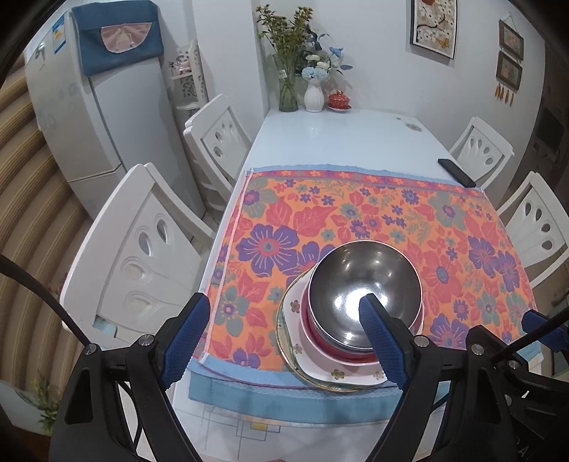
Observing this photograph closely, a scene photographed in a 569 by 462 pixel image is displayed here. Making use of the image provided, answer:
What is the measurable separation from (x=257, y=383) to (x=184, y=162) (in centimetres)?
128.2

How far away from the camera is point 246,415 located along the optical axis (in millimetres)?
223

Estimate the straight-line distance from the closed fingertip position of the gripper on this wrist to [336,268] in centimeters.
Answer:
11.3

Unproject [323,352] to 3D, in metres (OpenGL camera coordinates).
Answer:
(0.043, -0.119, -0.203)

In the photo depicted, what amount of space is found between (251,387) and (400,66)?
128.8 centimetres

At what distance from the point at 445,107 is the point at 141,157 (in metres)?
1.592

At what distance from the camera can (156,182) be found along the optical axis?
40.2 centimetres

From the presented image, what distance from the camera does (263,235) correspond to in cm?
41.6

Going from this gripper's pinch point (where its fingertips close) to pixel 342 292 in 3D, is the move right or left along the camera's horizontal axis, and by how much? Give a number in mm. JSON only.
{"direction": "right", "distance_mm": 63}

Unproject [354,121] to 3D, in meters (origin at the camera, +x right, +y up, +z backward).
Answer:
(0.310, 0.499, -0.807)

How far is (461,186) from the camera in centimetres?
50.2

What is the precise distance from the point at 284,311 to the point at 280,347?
0.048 m

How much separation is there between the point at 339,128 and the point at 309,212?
1.662 feet

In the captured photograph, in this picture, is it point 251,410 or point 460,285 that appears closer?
point 251,410

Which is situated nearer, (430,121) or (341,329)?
(341,329)

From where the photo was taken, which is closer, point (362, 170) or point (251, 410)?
point (251, 410)

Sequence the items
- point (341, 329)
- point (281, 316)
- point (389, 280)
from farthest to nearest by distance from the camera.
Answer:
1. point (281, 316)
2. point (389, 280)
3. point (341, 329)

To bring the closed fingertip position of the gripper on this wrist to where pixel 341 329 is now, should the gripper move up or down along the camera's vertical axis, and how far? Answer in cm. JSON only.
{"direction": "down", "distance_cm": 5.4}

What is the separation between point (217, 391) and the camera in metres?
0.243

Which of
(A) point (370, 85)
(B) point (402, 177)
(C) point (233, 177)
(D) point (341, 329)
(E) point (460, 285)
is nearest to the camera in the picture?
(D) point (341, 329)

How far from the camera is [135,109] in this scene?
69.3cm

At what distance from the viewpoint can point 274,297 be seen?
0.335 metres

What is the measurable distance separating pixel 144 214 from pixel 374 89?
1.108 meters

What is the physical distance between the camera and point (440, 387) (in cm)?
20.6

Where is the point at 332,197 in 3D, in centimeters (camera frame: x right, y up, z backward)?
(11.2, 9.0, -47.4)

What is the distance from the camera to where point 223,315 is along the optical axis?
1.032ft

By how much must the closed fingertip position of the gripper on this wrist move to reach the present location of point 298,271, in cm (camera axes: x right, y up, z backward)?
(2.8, -2.2, -23.3)
